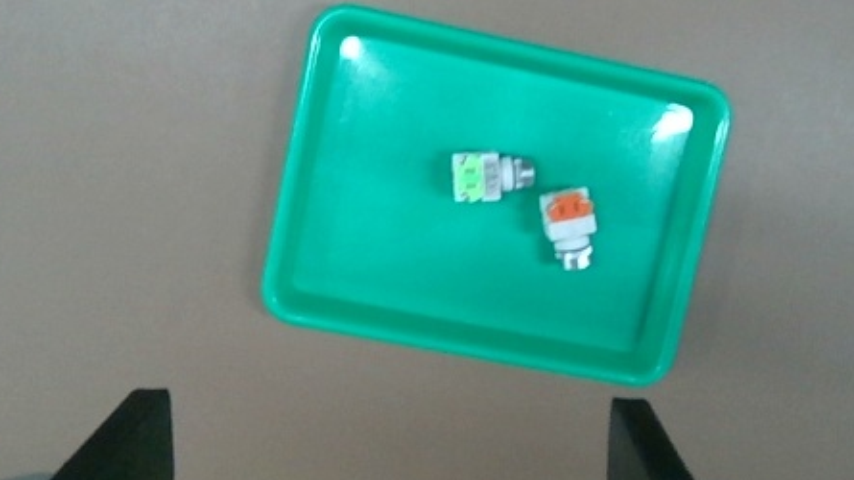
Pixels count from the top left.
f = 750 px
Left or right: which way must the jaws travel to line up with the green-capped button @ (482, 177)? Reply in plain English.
The answer is right.
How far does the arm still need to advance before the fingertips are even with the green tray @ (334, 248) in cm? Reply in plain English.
43.7 centimetres or so.
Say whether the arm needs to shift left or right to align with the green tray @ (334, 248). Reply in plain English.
Left, I think.
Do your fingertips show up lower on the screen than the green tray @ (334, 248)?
Yes.
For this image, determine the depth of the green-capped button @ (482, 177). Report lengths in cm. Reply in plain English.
Roughly 57.7 centimetres from the viewpoint.
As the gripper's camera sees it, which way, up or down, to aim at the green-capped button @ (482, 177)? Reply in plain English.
Should be up.
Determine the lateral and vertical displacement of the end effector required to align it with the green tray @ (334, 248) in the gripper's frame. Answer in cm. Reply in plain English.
It's 7.4 centimetres left and 4.8 centimetres down.
